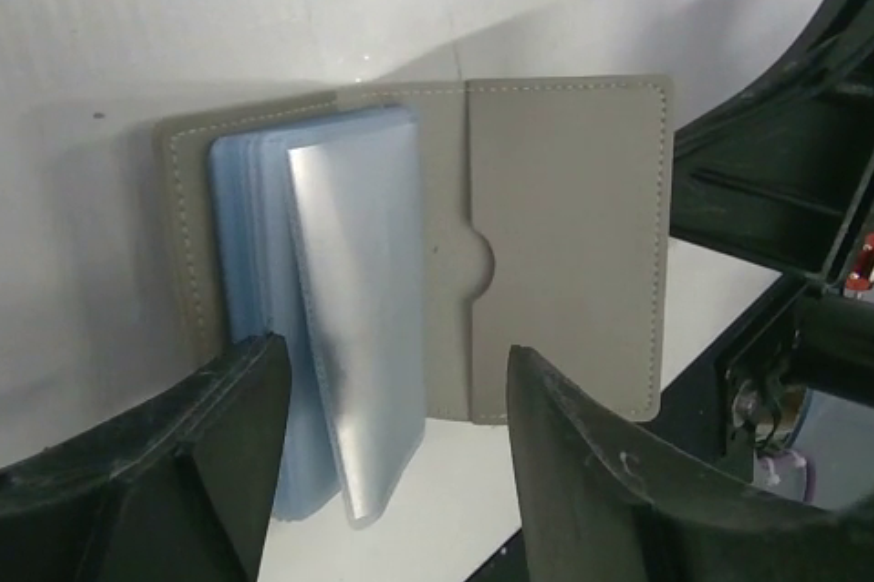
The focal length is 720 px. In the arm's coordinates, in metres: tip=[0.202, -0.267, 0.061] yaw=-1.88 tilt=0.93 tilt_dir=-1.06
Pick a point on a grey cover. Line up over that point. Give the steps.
Grey cover: pixel (604, 126)
Spot straight below the gripper: (336, 328)
Error right in the image ≈ 0.078 m
Error up in the image ≈ 0.043 m
Image right, in the arm's axes = (cos(yaw), sin(yaw)) = (cos(-1.88), sin(-1.88)) = (-0.304, -0.953)
Image up, in the arm's axes = (-sin(yaw), cos(yaw)) = (0.953, -0.304)
Move = error right · image right + error up · image up = 0.078 · (-0.304, -0.953) + 0.043 · (0.953, -0.304) = (0.017, -0.087) m
Goal = tip + move = (0.202, -0.267) + (0.017, -0.087) = (0.219, -0.354) m
Distance to move = √(0.017² + (-0.087)²) = 0.089 m
Lined up to begin with (within 0.02 m)? 0.089 ≥ 0.02, so no
